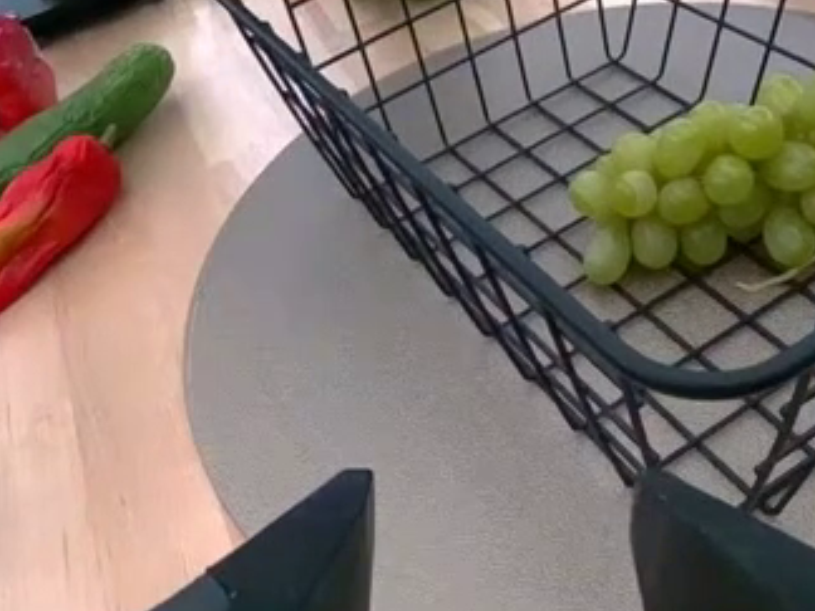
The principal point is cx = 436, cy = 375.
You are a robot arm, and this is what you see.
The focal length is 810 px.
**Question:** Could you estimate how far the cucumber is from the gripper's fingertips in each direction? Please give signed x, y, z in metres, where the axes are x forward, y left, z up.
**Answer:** [0.330, 0.189, 0.170]

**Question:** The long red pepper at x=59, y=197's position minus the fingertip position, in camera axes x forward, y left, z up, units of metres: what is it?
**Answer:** [0.282, 0.197, 0.105]

